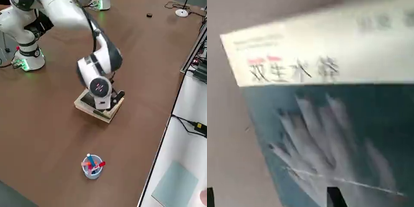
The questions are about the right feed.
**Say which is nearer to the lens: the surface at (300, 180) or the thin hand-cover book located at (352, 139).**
The thin hand-cover book located at (352, 139).

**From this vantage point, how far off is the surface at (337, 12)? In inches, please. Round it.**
6 inches.

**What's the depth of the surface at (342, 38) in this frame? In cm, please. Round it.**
16 centimeters.

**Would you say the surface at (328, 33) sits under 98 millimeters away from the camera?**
No.

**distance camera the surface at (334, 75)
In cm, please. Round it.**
18 centimeters.

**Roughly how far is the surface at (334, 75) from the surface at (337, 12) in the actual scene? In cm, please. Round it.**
4 centimeters.

